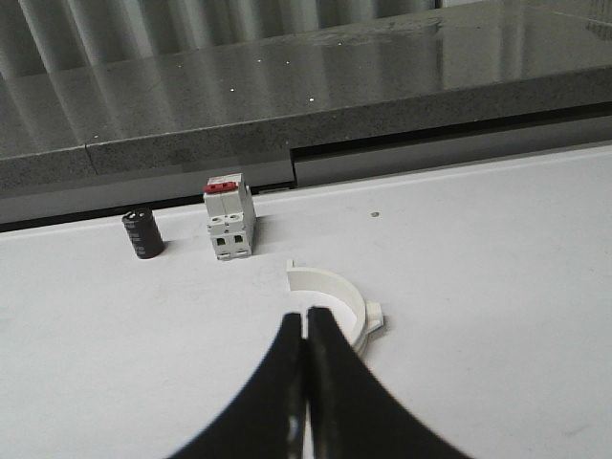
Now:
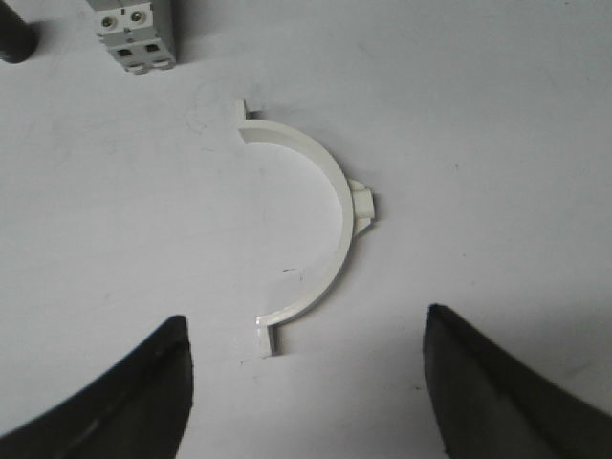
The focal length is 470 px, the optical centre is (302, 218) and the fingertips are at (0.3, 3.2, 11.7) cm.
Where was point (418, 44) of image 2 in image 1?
[415, 240]
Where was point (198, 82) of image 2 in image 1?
[263, 263]
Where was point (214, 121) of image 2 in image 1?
[270, 281]
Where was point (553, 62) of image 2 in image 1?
[510, 246]
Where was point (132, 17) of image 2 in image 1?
[231, 217]
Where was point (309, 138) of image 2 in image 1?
[337, 275]
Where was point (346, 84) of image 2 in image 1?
[365, 260]
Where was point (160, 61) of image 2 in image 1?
[241, 251]
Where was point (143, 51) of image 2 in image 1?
[232, 241]
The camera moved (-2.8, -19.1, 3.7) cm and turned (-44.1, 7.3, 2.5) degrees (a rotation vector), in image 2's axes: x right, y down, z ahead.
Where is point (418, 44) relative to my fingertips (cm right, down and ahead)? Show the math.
In image 1: (415, 240)
Lens distortion: small
Corrected for the turn = (415, 240) rotated by (44.1, -7.3, -2.5) degrees = (368, -197)
Shift in y = -197 - 44 = -241 px
Pixels from centre = -197 - 218 = -415 px
Depth = (focal length · move down - pixels from centre · move ahead) / shift = (470 · (-19.1) - (-415) · 3.7) / (-241) = (-8977 - (-1535.5)) / (-241) = -7441.5 / (-241) = 30.9 cm
Right of the camera ≈ 7.5 cm
Down from the camera ≈ -11.3 cm
From the fingertips = (right, down, depth) - fingertips = (7.5, -11.3, 30.9) - (0.3, 3.2, 11.7) = (7.2, -14.5, 19.2) cm
Between the fingers? no
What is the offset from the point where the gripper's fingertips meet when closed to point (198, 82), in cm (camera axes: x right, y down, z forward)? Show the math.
In image 1: (263, 263)
Lens distortion: small
Corrected for the turn = (263, 263) rotated by (44.1, -7.3, -2.5) degrees = (171, -158)
Shift in y = -158 - 82 = -240 px
Pixels from centre = -158 - 218 = -376 px
Depth = (focal length · move down - pixels from centre · move ahead) / shift = (470 · (-19.1) - (-376) · 3.7) / (-240) = (-8977 - (-1391.2)) / (-240) = -7585.8 / (-240) = 31.6 cm
Right of the camera = (x - centre x) · depth / focal length = (198 - 302) · 31.6 / 470 = -7.0 cm
Down from the camera = (y - centre y) · depth / focal length = (82 - 218) · 31.6 / 470 = -9.1 cm
From the fingertips = (right, down, depth) - fingertips = (-7.0, -9.1, 31.6) - (0.3, 3.2, 11.7) = (-7.3, -12.3, 19.9) cm
Between the fingers? no
